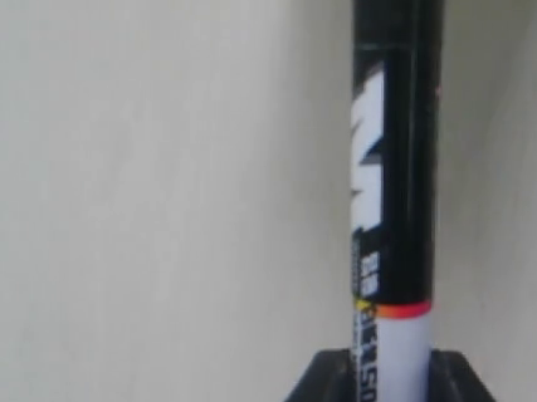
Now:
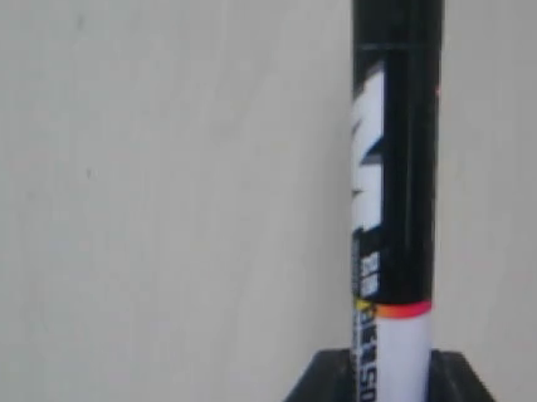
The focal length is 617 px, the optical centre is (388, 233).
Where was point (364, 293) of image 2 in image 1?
moved
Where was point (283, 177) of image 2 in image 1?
out of view
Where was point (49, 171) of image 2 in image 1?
out of view
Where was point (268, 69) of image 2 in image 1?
[137, 362]
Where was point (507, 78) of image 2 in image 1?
[328, 329]
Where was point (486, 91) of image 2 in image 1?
[315, 342]
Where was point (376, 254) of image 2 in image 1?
moved
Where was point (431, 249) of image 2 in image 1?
moved
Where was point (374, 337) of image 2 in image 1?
moved
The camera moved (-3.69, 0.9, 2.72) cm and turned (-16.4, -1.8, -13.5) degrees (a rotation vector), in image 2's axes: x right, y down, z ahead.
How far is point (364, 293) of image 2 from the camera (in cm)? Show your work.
Match in image 1: it moved, so can't triangulate
Depth ≈ 9.8 cm
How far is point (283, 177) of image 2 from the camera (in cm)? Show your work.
Match in image 1: out of view, so can't triangulate
Depth ≈ 16.5 cm
